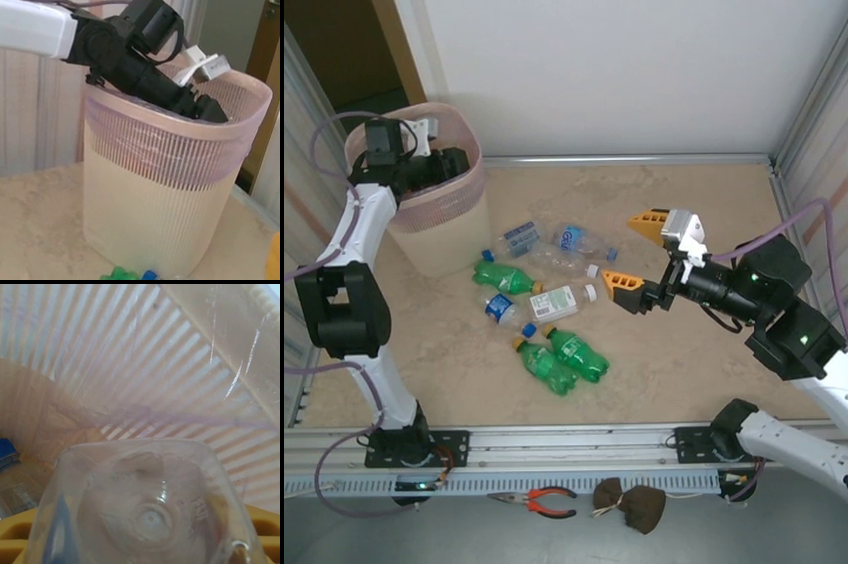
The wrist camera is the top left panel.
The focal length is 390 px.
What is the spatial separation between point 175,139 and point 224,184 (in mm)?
125

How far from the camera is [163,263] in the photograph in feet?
2.00

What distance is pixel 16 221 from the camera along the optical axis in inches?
27.76

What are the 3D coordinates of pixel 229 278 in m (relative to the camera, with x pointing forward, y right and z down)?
(0.679, 0.145, 0.225)

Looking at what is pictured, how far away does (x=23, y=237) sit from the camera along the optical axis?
0.67 m

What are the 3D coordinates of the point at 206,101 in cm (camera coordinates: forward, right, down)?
(53.0, 8.8, -5.2)

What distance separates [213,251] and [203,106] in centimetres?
31.6

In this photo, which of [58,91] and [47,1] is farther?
[58,91]

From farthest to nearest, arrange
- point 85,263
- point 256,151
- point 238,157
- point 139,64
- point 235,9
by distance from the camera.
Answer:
point 235,9, point 256,151, point 85,263, point 238,157, point 139,64

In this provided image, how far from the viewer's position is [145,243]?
599 millimetres

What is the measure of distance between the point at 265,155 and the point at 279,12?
1.45m

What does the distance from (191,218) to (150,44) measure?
9.61 inches

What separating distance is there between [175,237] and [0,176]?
0.48 meters

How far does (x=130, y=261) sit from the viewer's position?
24.80 inches

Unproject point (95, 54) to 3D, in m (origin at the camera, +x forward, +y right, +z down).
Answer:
(0.452, -0.052, -0.101)

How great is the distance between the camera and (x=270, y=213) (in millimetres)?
939

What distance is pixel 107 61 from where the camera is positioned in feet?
1.53

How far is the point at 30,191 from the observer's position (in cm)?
78.0

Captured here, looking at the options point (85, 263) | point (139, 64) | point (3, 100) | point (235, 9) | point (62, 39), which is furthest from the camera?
point (235, 9)

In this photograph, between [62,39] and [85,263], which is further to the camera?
[85,263]

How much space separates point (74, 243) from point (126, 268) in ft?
0.34

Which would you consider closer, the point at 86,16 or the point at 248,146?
the point at 86,16

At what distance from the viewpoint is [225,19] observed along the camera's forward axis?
2.42m
